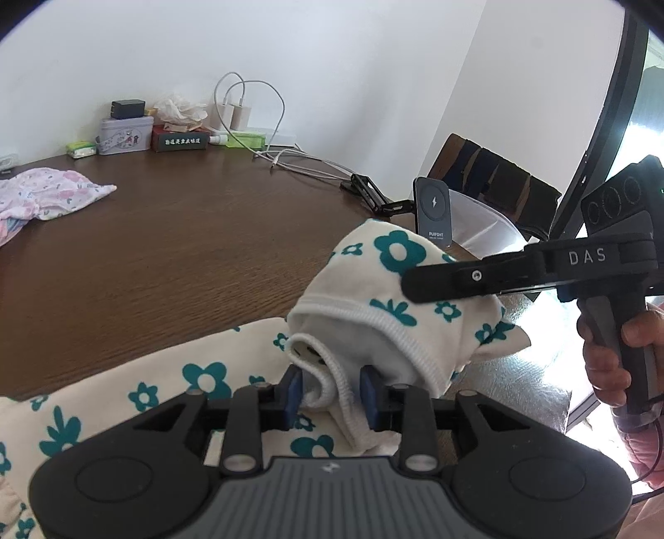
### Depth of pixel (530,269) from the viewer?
About 4.4 in

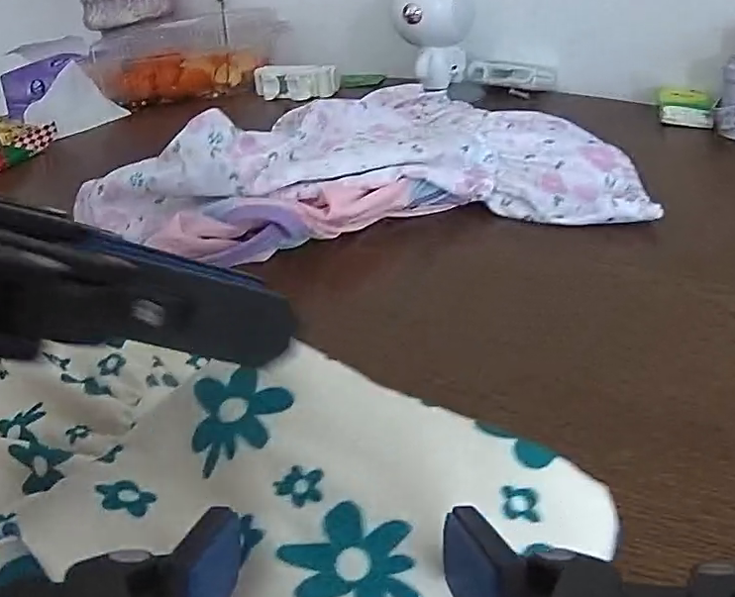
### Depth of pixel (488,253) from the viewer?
About 16.3 in

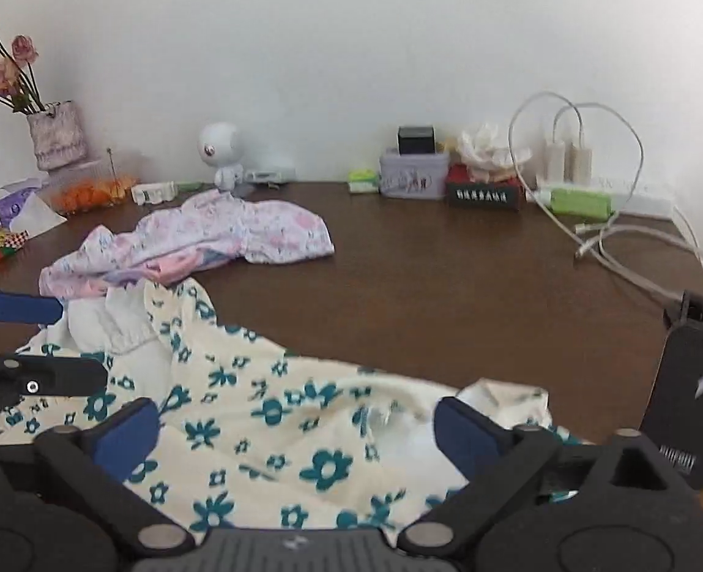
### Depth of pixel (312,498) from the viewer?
About 8.9 in

